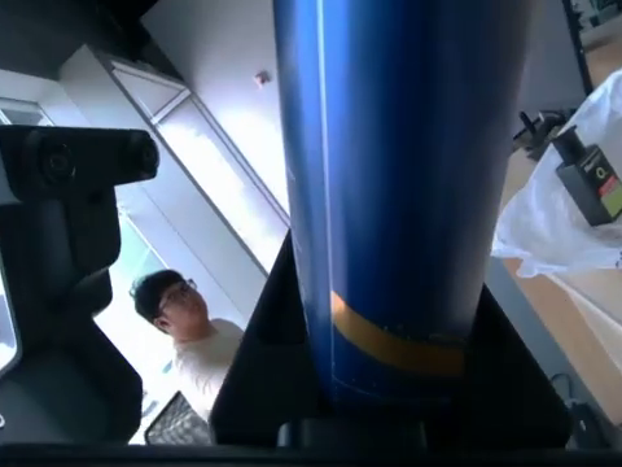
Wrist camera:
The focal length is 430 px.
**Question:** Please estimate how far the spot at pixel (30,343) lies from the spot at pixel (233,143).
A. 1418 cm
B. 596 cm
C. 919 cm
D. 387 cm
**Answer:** D. 387 cm

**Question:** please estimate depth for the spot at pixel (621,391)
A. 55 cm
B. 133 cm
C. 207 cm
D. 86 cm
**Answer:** B. 133 cm

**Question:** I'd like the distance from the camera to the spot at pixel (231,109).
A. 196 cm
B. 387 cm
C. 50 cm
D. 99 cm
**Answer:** B. 387 cm

